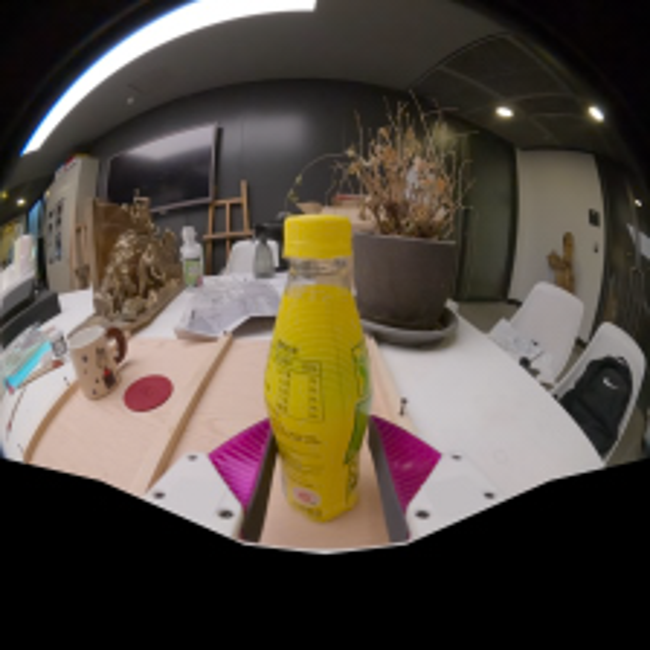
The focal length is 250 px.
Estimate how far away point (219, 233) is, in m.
2.235
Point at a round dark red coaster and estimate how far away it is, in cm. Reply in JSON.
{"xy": [146, 393], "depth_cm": 30.3}
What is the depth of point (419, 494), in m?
0.074
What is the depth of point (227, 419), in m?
0.285
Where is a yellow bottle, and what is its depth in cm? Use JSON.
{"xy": [317, 381], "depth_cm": 11.3}
